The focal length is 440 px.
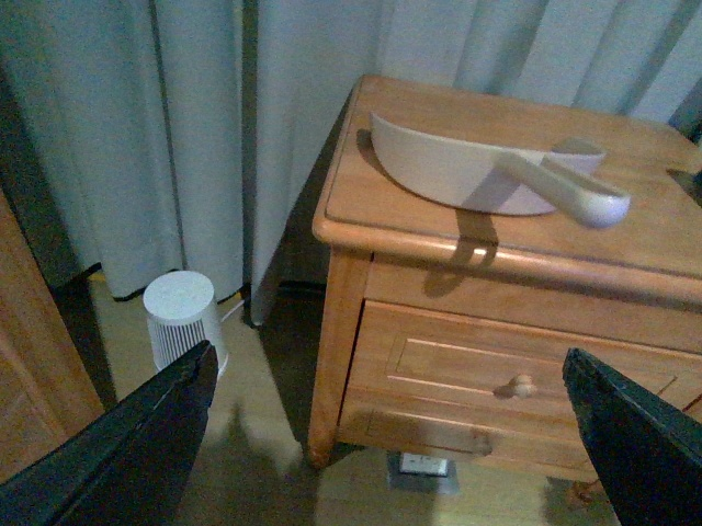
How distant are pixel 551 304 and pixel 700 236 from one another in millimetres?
154

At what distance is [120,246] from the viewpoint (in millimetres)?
770

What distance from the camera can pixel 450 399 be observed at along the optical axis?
1.642ft

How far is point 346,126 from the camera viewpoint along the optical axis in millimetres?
512

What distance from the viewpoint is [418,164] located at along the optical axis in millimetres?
371

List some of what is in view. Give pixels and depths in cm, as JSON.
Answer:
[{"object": "power strip", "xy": [422, 466], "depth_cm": 70.0}, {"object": "wooden panel", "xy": [34, 385], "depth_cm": 39.3}, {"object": "small white heater", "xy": [184, 320], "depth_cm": 66.0}]

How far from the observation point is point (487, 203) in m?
0.372

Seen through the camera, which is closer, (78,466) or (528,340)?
(78,466)

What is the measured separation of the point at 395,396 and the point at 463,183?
26.6cm

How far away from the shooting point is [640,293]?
0.356 metres

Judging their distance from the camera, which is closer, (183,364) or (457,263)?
(183,364)

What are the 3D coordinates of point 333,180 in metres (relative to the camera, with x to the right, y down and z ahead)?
(-0.015, -0.082, 0.404)

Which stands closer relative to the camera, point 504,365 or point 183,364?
point 183,364

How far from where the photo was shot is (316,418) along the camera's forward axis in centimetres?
57.0

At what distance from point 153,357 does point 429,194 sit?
64.9 centimetres

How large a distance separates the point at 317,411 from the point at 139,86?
0.541 meters

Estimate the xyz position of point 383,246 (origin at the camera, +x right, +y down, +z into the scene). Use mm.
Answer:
(27, -19, 354)

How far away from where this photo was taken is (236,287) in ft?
2.865
